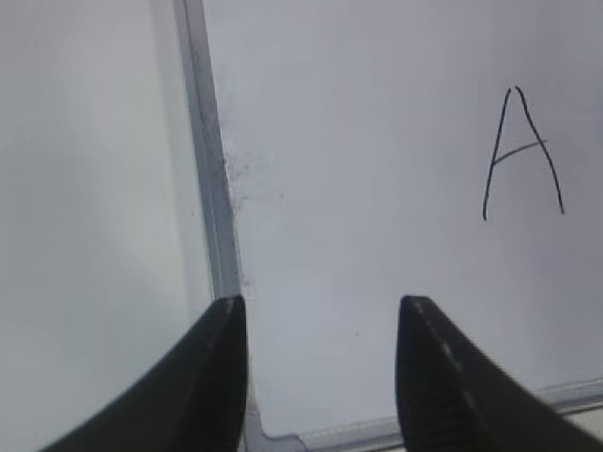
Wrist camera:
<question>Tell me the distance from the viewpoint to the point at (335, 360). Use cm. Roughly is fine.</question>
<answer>36 centimetres</answer>
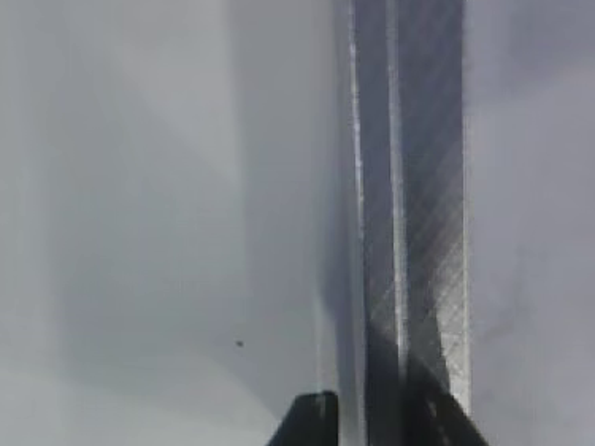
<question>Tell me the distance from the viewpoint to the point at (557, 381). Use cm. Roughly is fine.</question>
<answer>11 centimetres</answer>
